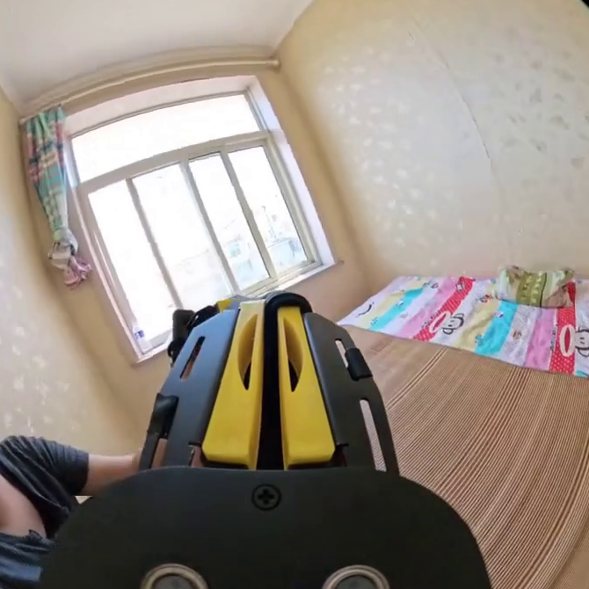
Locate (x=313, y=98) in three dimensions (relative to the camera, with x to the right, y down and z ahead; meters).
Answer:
(0.196, -1.571, 1.639)

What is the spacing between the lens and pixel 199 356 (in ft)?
0.267

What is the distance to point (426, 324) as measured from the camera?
1.107 metres

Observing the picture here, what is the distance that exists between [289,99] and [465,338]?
217.2cm

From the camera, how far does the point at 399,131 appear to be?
1289 mm

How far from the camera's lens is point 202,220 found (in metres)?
1.697

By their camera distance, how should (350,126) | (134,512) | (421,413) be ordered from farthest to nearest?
(350,126) > (421,413) > (134,512)

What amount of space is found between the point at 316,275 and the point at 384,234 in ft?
2.020

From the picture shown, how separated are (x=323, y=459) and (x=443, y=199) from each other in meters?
1.646

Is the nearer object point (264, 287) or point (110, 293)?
point (110, 293)

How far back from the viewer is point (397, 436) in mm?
618

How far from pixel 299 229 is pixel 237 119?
1132 millimetres

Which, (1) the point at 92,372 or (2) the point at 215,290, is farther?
(2) the point at 215,290

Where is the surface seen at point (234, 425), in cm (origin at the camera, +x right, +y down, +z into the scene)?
(-1.6, 3.7, 6.1)

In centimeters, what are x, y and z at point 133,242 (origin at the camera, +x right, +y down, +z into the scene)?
(-111.6, -38.4, 146.3)

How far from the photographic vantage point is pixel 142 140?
148.1cm

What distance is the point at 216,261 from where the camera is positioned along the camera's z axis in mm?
1748

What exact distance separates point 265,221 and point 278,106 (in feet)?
3.295

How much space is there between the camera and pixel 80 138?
123.7 centimetres

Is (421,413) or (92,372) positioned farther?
(92,372)

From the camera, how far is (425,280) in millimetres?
1547

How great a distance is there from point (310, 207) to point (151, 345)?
1.590 metres

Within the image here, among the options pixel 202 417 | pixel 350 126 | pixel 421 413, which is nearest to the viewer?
pixel 202 417
